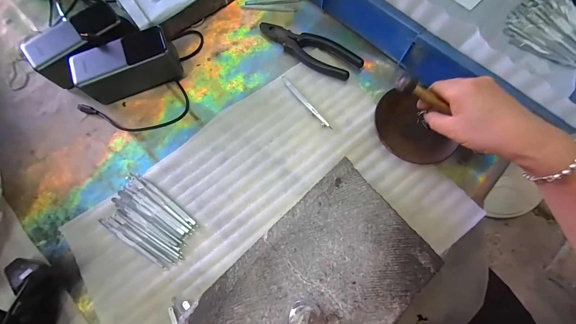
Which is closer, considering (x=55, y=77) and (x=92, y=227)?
(x=92, y=227)

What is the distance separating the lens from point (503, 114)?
260 millimetres

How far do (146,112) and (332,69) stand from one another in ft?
0.914

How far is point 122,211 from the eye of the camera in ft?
1.102

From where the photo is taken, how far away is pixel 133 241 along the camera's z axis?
1.080ft

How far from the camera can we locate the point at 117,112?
15.07 inches

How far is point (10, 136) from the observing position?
38.2 cm

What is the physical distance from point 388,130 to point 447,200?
120 mm

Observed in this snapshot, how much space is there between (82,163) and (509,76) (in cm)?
55.1

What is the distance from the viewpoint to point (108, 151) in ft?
1.207

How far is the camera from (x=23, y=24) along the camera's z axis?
42.9cm

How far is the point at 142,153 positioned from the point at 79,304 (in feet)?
0.642

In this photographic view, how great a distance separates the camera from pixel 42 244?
33.5 centimetres

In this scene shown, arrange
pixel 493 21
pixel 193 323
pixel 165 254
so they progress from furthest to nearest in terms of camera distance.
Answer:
pixel 493 21 → pixel 165 254 → pixel 193 323

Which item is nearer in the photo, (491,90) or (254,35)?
(491,90)

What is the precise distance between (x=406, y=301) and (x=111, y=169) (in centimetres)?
39.6

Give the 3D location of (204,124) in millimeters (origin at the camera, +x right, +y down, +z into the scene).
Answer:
(-120, -55, 378)

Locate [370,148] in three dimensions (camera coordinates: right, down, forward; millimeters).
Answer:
(114, -18, 363)

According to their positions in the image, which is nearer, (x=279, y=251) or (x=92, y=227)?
(x=279, y=251)

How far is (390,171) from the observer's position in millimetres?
353

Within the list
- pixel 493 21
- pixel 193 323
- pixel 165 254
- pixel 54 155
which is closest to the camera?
pixel 193 323

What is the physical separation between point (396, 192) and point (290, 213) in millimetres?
156

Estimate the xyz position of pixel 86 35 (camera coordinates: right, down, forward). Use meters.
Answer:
(-0.268, -0.168, 0.349)
